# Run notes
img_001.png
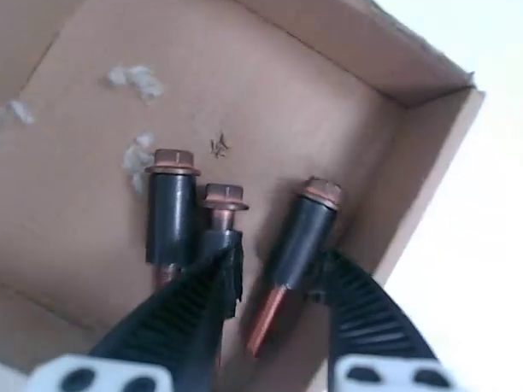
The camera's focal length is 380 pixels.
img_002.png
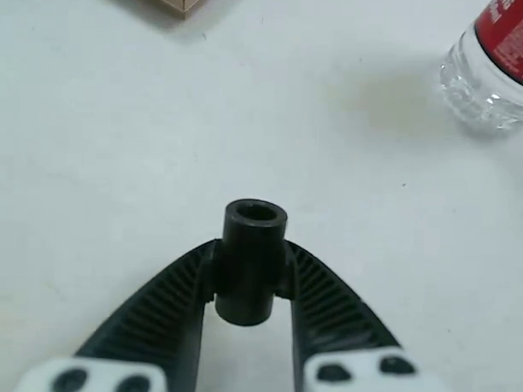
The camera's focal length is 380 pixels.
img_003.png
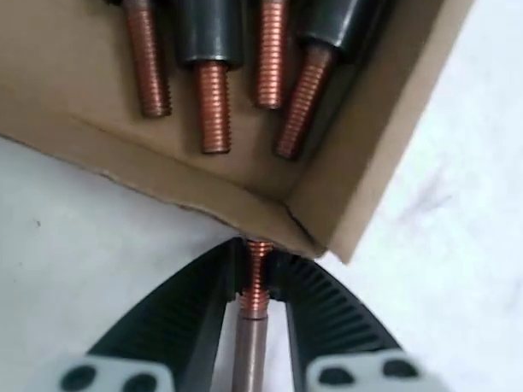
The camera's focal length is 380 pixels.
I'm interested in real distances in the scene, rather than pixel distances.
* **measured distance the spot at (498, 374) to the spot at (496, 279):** 0.04 m
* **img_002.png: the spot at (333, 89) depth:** 0.23 m
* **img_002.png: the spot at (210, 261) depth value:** 0.12 m
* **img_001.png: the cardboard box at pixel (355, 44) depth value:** 0.15 m
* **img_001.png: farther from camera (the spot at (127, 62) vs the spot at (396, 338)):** the spot at (127, 62)
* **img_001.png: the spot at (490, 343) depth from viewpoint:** 0.18 m
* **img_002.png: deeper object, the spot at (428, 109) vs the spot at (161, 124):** the spot at (428, 109)
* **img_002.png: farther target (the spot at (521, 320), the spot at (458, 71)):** the spot at (458, 71)
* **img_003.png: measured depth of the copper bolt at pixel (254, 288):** 0.12 m
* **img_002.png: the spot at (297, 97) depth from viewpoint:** 0.22 m
